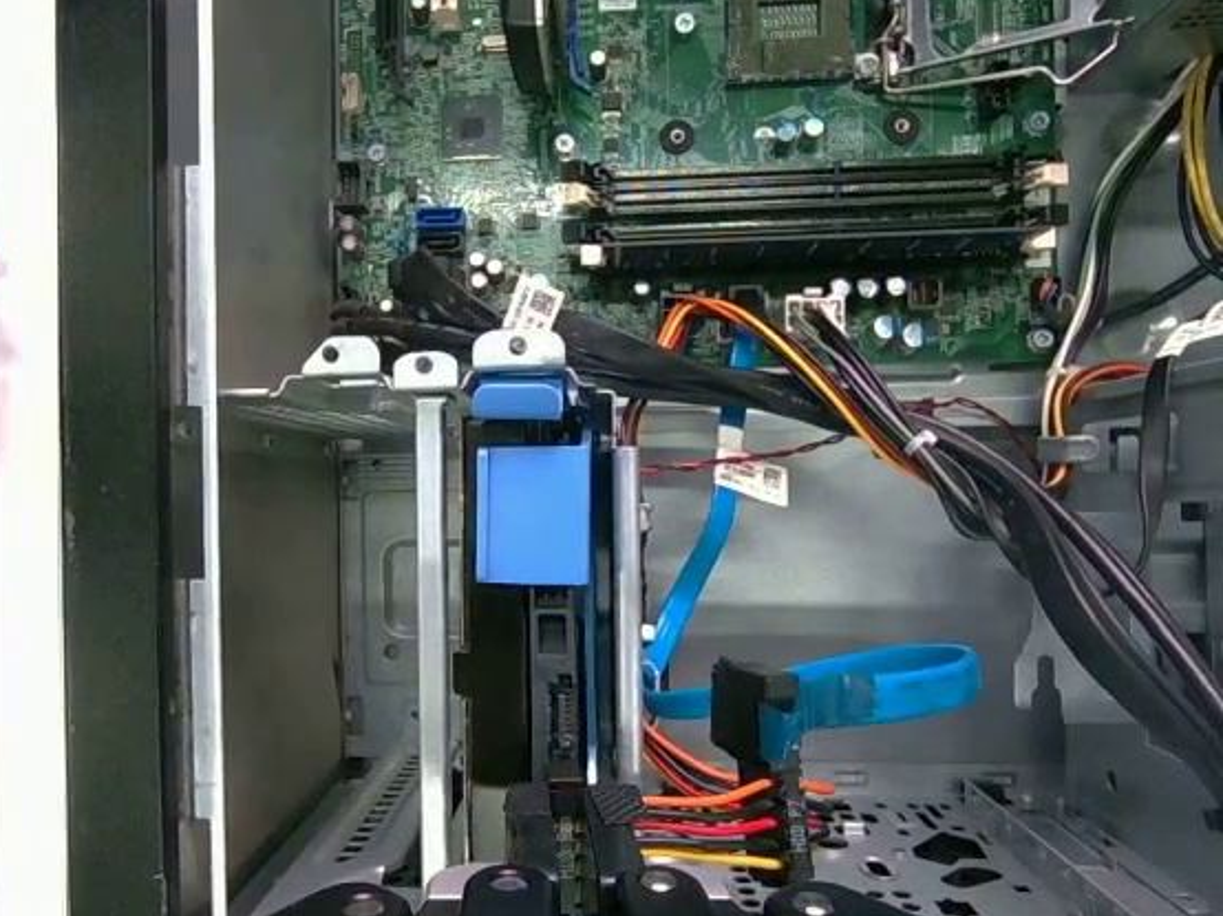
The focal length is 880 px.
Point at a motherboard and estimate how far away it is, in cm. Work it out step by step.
Pixel: (632, 124)
Endpoints: (338, 157), (1056, 157)
Apparent size = 1056 - 338 = 718 px
Actual size: about 23.9 cm
Depth = focal length * actual size / apparent size = 880 * 23.9 / 718 = 29.3 cm
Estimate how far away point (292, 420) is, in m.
0.23
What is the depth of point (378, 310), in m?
0.30
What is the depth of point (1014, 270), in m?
0.29
